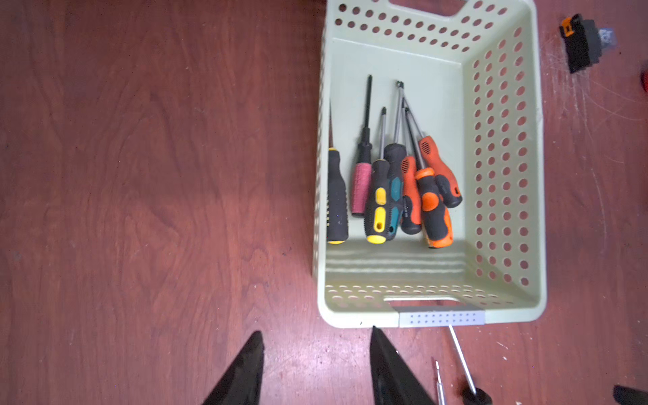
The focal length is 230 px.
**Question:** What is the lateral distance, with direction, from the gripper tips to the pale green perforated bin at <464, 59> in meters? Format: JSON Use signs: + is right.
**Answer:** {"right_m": 0.192}

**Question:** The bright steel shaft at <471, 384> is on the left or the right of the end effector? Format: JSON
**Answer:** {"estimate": "right"}

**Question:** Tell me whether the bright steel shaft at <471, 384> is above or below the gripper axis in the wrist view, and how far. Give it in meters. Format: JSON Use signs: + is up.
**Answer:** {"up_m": -0.200}

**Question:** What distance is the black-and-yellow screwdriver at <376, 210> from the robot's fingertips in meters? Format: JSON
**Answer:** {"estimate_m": 0.144}

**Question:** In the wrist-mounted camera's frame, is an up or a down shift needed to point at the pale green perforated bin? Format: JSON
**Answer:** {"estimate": "up"}

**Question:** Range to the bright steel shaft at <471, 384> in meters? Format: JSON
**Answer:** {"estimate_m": 0.260}

